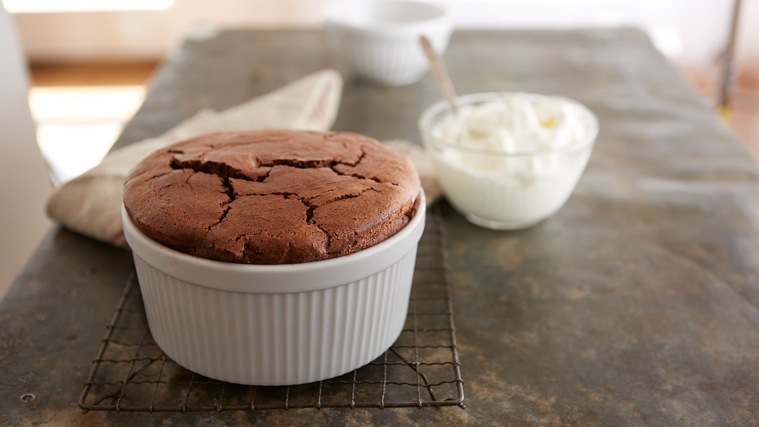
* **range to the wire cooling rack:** 21.3 inches.
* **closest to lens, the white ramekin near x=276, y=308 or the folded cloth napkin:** The white ramekin.
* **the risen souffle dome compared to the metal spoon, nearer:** The risen souffle dome.
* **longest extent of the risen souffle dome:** 7.1 inches.
